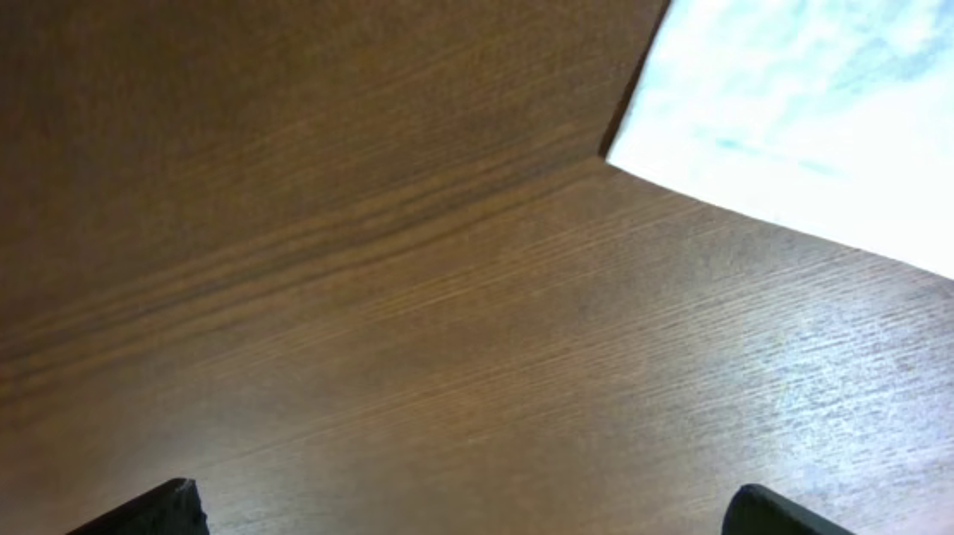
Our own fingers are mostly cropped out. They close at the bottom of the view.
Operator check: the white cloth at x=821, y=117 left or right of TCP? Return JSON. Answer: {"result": "right"}
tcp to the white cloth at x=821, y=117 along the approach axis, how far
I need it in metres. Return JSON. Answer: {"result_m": 0.171}
